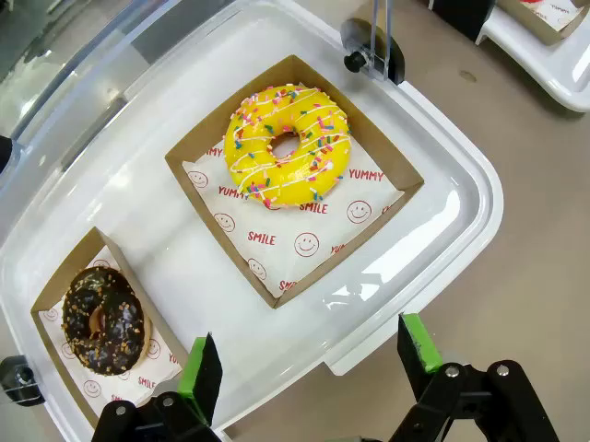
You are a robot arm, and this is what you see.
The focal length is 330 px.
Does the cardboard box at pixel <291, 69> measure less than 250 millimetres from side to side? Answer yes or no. yes
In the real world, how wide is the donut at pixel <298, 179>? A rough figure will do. 88 millimetres
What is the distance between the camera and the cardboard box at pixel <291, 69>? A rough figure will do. 244 millimetres
